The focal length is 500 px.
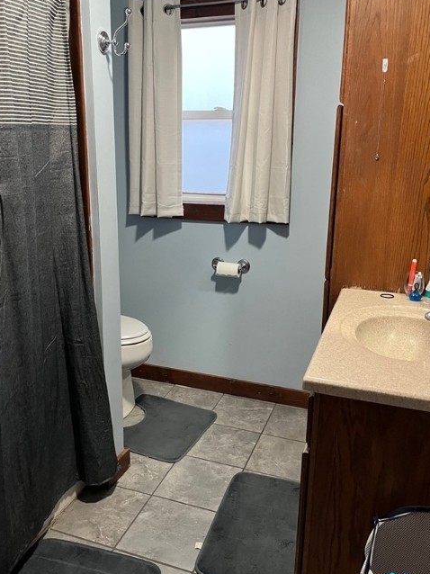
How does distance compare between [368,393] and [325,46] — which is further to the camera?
[325,46]

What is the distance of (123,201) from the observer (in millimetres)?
2899

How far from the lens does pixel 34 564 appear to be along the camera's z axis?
1730mm

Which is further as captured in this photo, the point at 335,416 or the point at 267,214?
the point at 267,214

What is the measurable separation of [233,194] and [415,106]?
111 centimetres

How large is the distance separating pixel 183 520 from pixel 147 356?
2.71ft

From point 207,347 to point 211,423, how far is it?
1.50 feet

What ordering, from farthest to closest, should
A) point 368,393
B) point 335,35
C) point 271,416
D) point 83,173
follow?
point 271,416 → point 335,35 → point 83,173 → point 368,393

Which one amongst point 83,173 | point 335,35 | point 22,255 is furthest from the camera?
point 335,35

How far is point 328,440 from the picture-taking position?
1240mm

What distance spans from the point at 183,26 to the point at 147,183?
84cm

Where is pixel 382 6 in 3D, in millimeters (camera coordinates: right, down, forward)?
(530, -885, 1553)

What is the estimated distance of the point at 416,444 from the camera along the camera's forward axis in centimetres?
118

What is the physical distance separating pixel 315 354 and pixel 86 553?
115 centimetres

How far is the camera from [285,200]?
2504mm

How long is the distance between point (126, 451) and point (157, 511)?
0.32 meters

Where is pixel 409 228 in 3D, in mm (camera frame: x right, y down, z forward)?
(655, -196, 1690)

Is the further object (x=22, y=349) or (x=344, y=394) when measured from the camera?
(x=22, y=349)

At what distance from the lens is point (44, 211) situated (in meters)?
1.63

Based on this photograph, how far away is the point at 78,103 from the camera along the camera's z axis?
175cm

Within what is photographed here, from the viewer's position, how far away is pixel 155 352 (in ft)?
10.1

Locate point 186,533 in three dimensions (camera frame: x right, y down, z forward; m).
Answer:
(-0.11, 0.92, 1.91)

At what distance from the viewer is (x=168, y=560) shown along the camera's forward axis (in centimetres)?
178
